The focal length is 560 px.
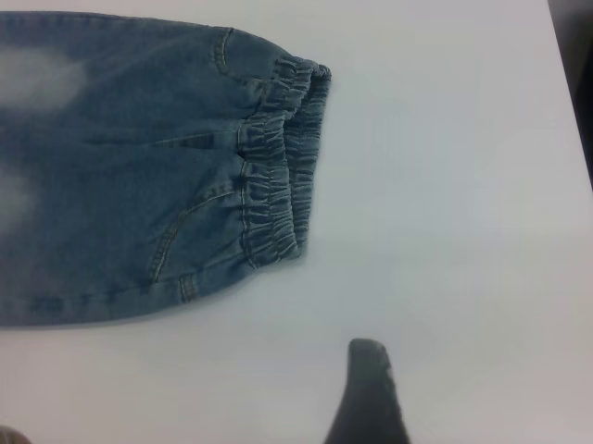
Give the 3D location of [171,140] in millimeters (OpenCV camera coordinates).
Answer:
(-111, -81, 525)

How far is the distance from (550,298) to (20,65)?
0.56 metres

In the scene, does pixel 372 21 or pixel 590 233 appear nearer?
pixel 590 233

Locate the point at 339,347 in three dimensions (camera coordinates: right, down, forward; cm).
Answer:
(3.5, 8.9, 41.7)

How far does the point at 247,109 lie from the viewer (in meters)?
0.53

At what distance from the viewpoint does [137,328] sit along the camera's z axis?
439mm

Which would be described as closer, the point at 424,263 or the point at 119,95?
the point at 424,263

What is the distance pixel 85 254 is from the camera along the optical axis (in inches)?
18.68

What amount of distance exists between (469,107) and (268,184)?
0.673ft

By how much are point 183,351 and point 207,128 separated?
0.695ft

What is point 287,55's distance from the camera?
550mm

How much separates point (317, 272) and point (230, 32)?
0.27 meters

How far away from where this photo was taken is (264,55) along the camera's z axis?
0.55 meters

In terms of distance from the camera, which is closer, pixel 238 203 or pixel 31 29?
pixel 238 203

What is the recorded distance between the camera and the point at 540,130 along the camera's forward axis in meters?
0.51

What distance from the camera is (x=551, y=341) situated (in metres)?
0.41

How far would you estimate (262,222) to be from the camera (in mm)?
467

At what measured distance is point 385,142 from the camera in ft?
1.69

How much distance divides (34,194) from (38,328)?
13.3 cm

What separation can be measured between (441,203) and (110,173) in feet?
0.97

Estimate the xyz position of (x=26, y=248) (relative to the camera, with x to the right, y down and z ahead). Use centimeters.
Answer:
(-22.6, 1.8, 48.4)
